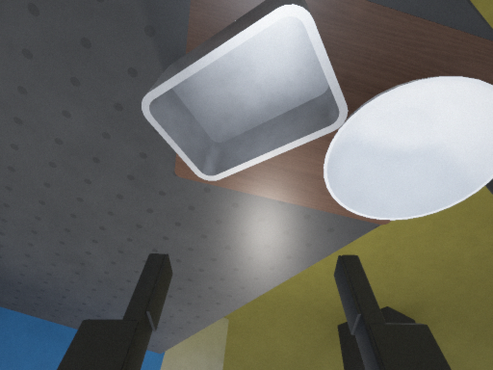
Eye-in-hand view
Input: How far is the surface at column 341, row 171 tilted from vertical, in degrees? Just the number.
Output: 38
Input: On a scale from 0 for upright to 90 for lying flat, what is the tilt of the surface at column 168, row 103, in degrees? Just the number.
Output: 0
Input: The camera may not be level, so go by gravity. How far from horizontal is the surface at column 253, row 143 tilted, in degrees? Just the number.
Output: 90
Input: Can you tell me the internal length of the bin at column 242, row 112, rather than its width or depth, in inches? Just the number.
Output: 5
